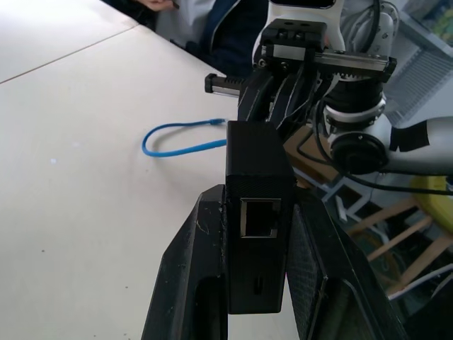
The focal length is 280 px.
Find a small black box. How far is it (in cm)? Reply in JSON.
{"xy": [256, 213], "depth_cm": 8.1}
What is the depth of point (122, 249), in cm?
24.8
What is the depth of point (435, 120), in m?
0.310
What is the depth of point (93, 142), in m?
0.315
